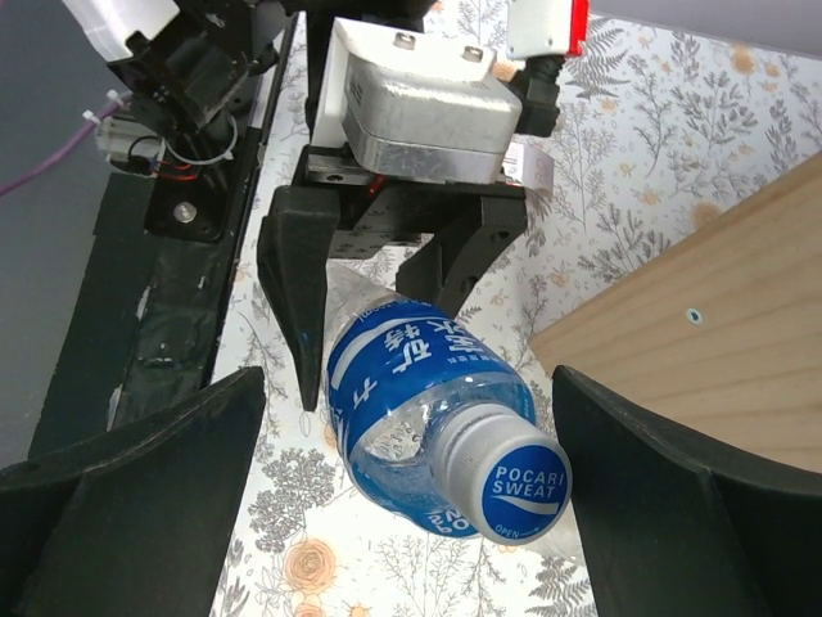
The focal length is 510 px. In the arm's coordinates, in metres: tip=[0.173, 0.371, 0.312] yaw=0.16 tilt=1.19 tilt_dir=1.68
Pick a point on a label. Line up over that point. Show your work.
Label: at (527, 491)
Spot straight below the gripper: (368, 442)
Error right in the picture ~ 0.023 m
Error up in the picture ~ -0.031 m
Picture right, in the arm's axes = (cos(yaw), sin(yaw)) = (cos(0.16), sin(0.16)) = (0.987, 0.159)
Picture up, in the arm's axes = (-sin(yaw), cos(yaw)) = (-0.159, 0.987)
Move = error right * picture right + error up * picture up = 0.023 * (0.987, 0.159) + (-0.031) * (-0.159, 0.987) = (0.028, -0.027) m
Target = tip + move = (0.173, 0.371) + (0.028, -0.027) = (0.201, 0.344) m
Length of the move = sqrt(0.028**2 + (-0.027)**2) = 0.039 m
Lined up before the move (within 0.02 m)? 0.039 >= 0.02, so no
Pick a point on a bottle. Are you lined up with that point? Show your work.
Bottle: at (441, 444)
Spot straight below the gripper: (368, 442)
Error right in the picture ~ 0.007 m
Error up in the picture ~ -0.019 m
Picture right, in the arm's axes = (cos(yaw), sin(yaw)) = (cos(0.16), sin(0.16)) = (0.987, 0.159)
Picture up, in the arm's axes = (-sin(yaw), cos(yaw)) = (-0.159, 0.987)
Move = error right * picture right + error up * picture up = 0.007 * (0.987, 0.159) + (-0.019) * (-0.159, 0.987) = (0.010, -0.018) m
Target = tip + move = (0.173, 0.371) + (0.010, -0.018) = (0.183, 0.353) m
Length of the move = sqrt(0.010**2 + (-0.018)**2) = 0.021 m
Lined up (within 0.02 m)? 0.021 >= 0.02, so no
